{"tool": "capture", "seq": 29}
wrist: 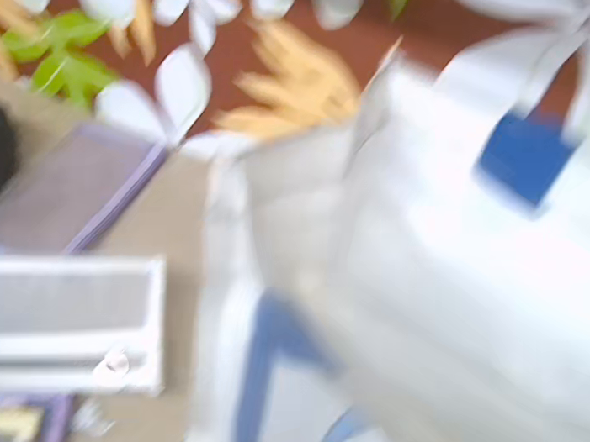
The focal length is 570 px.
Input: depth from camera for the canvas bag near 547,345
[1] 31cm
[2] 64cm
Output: [1] 31cm
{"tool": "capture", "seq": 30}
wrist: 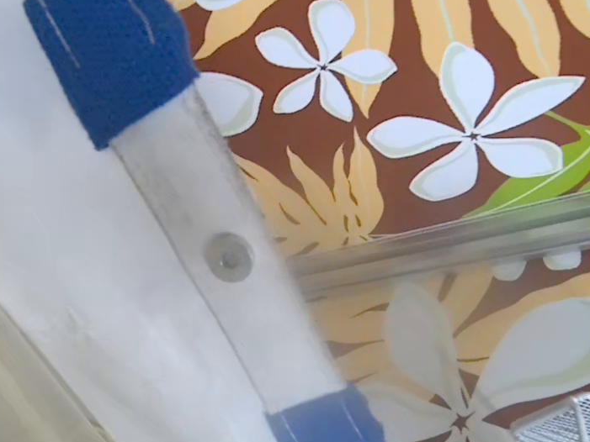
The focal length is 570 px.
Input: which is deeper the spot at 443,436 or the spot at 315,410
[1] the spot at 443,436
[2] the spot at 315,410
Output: [1] the spot at 443,436
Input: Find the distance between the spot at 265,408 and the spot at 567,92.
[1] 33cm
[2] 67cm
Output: [1] 33cm
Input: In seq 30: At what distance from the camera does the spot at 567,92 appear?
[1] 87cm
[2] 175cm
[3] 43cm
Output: [3] 43cm
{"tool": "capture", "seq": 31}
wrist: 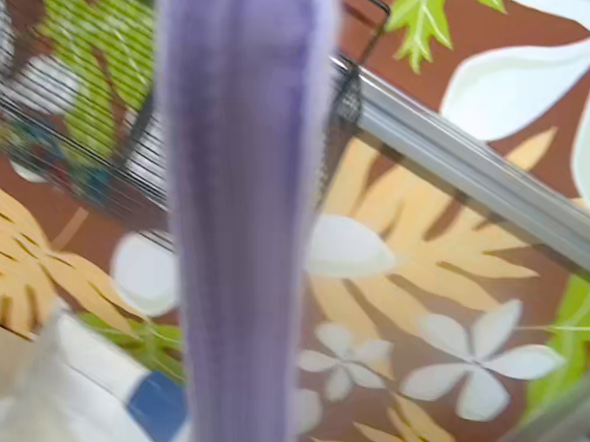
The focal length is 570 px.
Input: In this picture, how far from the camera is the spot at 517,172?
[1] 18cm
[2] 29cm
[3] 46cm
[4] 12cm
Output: [3] 46cm
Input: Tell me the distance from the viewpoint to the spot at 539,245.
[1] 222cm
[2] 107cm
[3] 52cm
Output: [3] 52cm
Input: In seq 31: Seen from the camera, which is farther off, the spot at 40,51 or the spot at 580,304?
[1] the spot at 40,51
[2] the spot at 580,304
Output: [2] the spot at 580,304
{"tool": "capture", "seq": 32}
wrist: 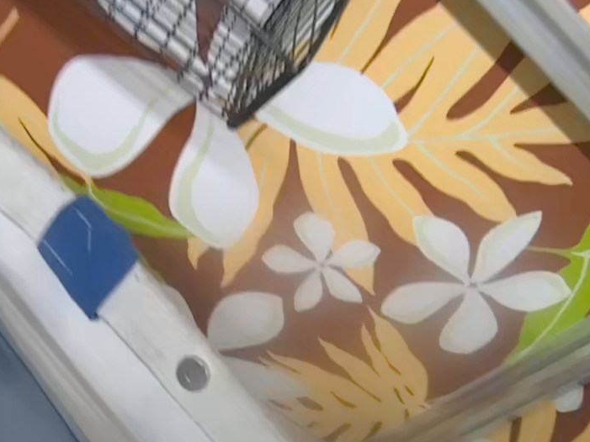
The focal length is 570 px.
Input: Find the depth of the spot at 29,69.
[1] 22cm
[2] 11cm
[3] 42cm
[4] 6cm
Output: [3] 42cm
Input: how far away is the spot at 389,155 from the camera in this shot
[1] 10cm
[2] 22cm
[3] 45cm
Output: [3] 45cm
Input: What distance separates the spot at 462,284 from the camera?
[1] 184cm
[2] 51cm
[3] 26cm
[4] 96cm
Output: [2] 51cm
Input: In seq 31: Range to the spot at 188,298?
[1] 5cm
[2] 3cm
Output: [1] 5cm
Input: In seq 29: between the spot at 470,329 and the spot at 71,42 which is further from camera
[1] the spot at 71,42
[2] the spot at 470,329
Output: [1] the spot at 71,42
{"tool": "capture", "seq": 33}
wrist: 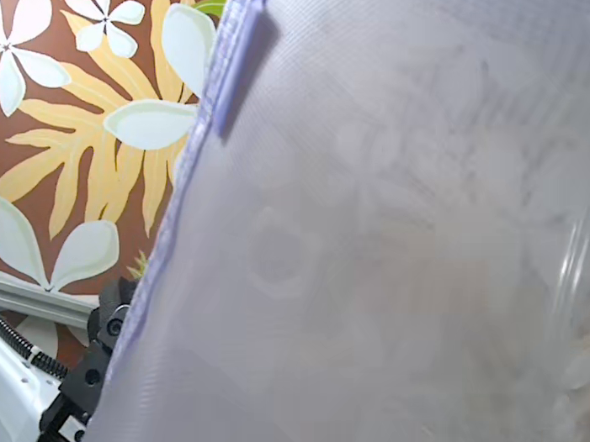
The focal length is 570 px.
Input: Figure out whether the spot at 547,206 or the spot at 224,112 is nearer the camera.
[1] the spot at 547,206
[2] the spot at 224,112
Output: [1] the spot at 547,206
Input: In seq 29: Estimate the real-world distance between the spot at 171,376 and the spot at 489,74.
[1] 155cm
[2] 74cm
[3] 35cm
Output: [3] 35cm
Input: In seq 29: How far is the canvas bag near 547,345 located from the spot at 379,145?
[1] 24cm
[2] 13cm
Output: [2] 13cm
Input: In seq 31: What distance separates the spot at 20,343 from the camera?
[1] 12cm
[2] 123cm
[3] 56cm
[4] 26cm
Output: [3] 56cm
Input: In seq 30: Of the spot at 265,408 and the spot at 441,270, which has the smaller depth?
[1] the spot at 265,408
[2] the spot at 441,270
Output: [1] the spot at 265,408
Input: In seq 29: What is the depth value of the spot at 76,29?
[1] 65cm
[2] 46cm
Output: [1] 65cm
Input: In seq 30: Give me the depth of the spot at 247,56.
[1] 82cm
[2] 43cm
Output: [2] 43cm
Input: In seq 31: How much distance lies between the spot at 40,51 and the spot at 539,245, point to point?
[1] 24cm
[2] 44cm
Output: [2] 44cm
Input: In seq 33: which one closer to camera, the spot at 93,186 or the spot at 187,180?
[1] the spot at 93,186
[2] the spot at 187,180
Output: [2] the spot at 187,180
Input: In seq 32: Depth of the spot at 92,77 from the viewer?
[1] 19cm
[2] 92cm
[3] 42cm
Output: [3] 42cm
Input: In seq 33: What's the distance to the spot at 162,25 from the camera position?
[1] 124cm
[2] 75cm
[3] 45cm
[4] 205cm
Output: [2] 75cm
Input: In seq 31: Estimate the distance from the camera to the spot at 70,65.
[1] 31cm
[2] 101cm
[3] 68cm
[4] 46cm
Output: [4] 46cm
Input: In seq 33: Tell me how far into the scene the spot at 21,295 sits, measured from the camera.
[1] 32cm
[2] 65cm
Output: [2] 65cm
